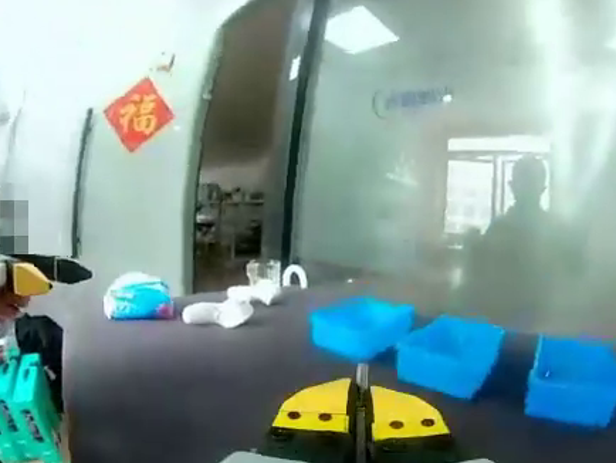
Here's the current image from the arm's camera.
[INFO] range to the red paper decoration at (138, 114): 56.9 in
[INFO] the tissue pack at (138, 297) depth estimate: 19.5 in
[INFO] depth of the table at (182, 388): 11.8 in
